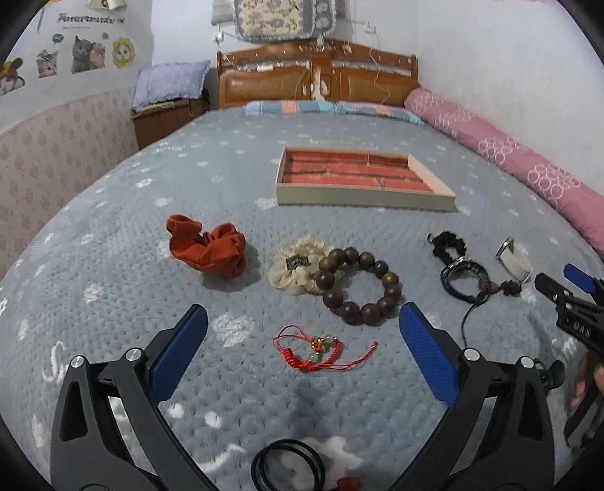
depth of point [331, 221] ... 13.5 inches
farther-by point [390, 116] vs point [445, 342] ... 52.2 inches
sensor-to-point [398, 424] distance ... 4.8 inches
